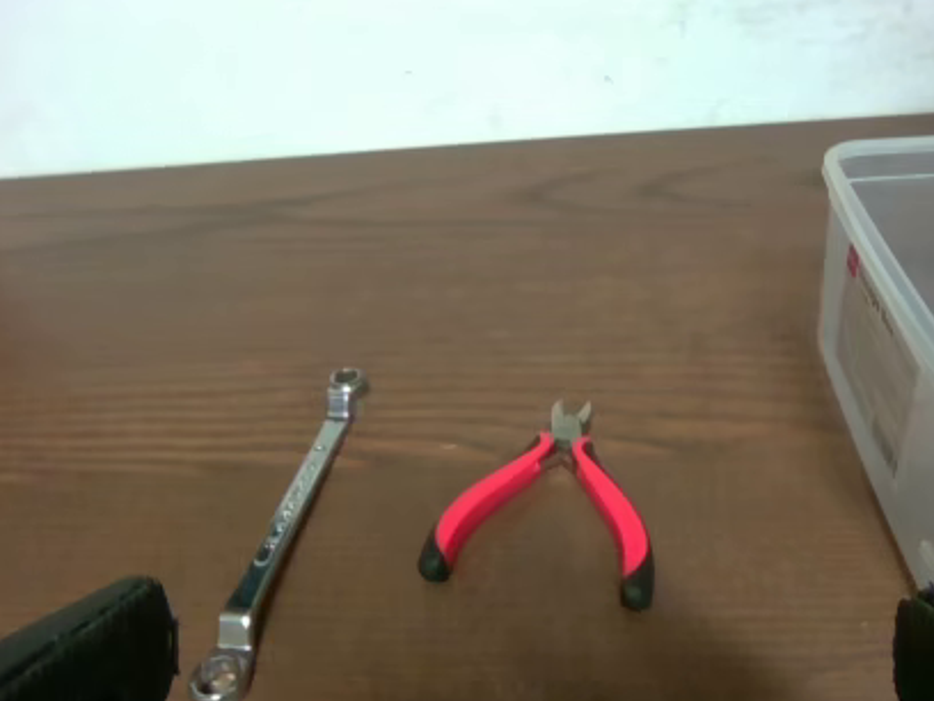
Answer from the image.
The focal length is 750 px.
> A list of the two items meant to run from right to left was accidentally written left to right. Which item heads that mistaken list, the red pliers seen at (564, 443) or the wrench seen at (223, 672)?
The wrench
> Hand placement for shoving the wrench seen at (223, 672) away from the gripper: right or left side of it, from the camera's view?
Right
